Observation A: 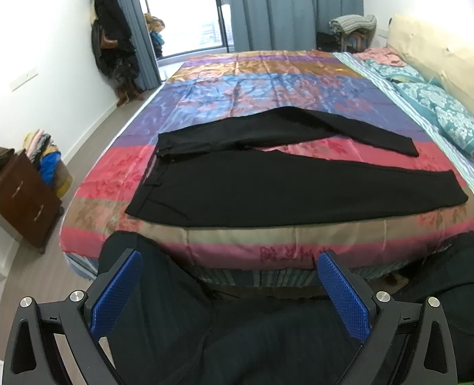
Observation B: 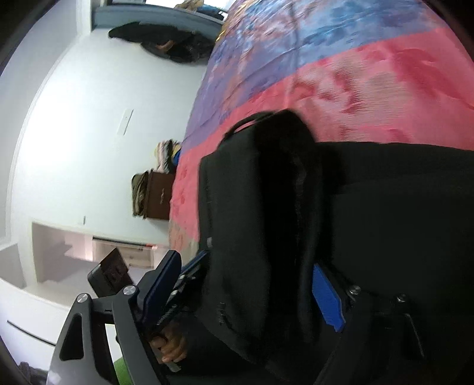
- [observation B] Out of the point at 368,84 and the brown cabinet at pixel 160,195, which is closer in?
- the point at 368,84
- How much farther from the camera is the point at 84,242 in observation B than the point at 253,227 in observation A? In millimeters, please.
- 1853 millimeters
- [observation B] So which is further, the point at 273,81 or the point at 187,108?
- the point at 187,108
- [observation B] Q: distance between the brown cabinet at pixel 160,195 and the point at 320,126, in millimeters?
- 1562 millimeters
